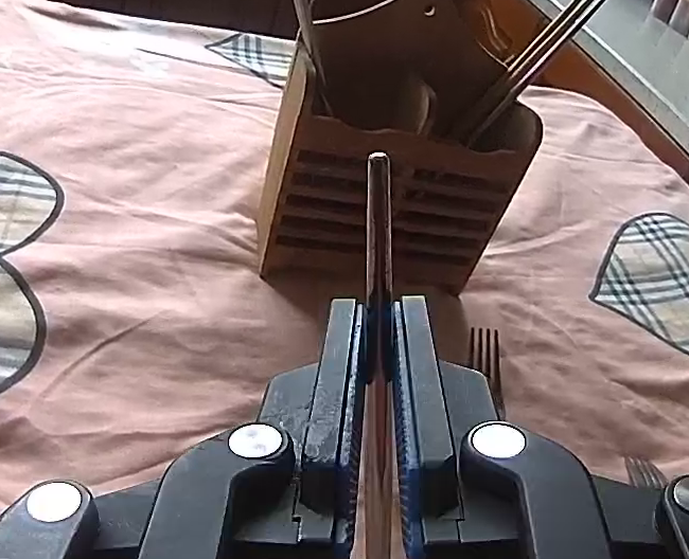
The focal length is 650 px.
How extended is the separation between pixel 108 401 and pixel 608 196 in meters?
0.508

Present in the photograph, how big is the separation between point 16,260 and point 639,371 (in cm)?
41.3

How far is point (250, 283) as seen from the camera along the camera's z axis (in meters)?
0.400

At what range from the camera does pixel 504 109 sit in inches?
15.41

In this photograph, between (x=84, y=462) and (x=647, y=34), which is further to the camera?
(x=647, y=34)

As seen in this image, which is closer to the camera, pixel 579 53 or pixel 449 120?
pixel 449 120

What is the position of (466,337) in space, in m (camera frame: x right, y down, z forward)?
(0.077, 0.038, 0.414)

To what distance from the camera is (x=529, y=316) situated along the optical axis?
17.76 inches

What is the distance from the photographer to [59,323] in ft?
1.072

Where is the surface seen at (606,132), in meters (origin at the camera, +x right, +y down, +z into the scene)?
(0.314, -0.167, 0.724)

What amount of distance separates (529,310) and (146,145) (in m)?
0.304

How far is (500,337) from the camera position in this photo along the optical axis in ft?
1.393

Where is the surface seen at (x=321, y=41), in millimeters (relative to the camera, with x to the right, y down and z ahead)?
(-14, -139, 366)

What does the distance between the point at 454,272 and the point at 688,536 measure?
37.7 centimetres

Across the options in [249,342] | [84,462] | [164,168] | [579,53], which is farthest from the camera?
[579,53]

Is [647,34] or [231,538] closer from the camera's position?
[231,538]

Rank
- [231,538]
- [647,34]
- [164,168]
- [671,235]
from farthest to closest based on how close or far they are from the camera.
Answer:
[647,34] > [671,235] > [164,168] > [231,538]

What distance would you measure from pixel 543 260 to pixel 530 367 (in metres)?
0.123

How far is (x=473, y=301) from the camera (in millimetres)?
445

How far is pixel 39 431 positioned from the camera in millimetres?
279

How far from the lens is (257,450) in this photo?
0.264ft

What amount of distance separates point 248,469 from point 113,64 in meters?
0.540

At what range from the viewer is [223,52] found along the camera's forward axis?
2.016 feet
